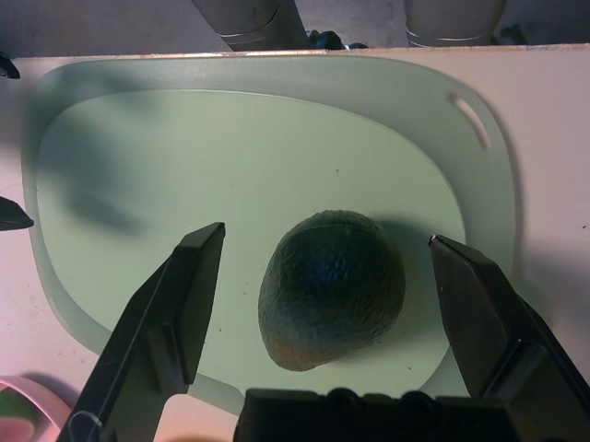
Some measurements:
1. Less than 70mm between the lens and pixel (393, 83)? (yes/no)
No.
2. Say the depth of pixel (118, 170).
227mm.
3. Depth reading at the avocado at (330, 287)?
112mm.
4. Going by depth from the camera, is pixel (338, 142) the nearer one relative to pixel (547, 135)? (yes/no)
No.
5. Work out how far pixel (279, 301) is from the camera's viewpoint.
121mm.
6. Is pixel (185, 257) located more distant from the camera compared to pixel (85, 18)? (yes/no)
No.
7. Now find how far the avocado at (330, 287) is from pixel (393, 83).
87mm.
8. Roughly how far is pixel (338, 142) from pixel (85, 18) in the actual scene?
1426mm.
